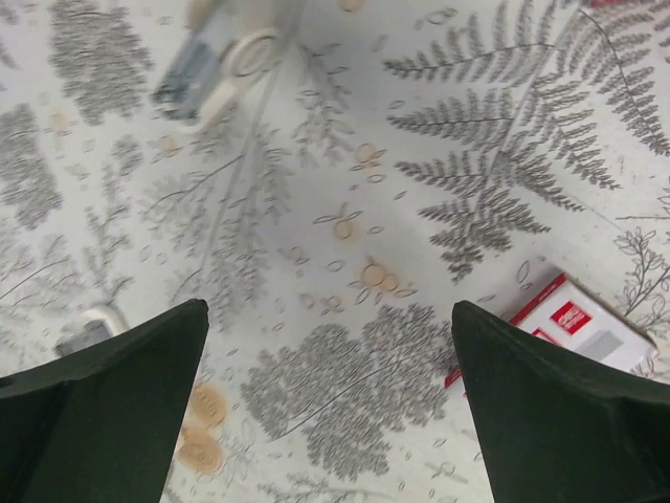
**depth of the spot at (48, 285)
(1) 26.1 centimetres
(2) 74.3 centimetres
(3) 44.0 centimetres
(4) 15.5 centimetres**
1

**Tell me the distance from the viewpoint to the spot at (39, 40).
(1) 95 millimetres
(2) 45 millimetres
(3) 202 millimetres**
3

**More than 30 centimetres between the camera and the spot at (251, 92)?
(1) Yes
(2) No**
2

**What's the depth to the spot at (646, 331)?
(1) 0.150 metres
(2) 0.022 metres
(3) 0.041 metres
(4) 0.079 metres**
1

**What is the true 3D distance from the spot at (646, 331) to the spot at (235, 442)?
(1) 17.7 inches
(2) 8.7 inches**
2

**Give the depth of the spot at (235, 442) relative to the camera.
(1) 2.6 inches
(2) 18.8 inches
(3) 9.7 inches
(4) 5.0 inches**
3

